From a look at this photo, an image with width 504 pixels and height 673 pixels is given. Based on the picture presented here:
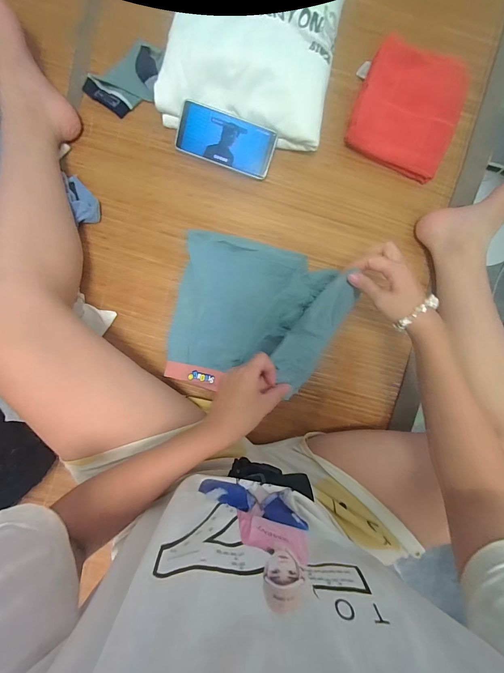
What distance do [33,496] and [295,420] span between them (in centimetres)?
44.8

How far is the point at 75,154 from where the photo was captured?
50.8cm

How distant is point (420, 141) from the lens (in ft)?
1.619

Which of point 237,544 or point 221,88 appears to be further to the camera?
point 221,88

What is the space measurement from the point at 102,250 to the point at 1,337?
0.227m

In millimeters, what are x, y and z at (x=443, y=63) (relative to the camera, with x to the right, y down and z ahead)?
(300, -428, 464)

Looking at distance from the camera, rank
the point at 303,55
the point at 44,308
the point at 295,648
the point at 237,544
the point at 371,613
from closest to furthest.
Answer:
the point at 295,648 < the point at 371,613 < the point at 237,544 < the point at 44,308 < the point at 303,55

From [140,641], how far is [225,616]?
5.3 cm

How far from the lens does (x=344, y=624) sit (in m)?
0.199

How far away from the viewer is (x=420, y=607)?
0.234m

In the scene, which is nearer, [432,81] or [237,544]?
[237,544]

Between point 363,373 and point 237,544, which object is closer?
point 237,544

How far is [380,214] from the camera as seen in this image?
0.540 m

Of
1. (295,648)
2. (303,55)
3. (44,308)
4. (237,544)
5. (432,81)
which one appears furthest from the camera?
(432,81)

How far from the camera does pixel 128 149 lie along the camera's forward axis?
0.507 metres

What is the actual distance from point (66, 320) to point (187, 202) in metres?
0.273

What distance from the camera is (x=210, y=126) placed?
482mm

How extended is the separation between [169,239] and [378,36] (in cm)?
49.9

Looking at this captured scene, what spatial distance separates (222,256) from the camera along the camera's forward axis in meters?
0.503

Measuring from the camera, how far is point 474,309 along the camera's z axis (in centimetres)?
45.0

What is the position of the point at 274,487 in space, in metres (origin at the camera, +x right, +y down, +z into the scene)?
(0.025, 0.169, 0.331)

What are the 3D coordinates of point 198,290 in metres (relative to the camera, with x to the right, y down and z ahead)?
(-0.091, -0.078, 0.504)

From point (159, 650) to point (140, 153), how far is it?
611 mm
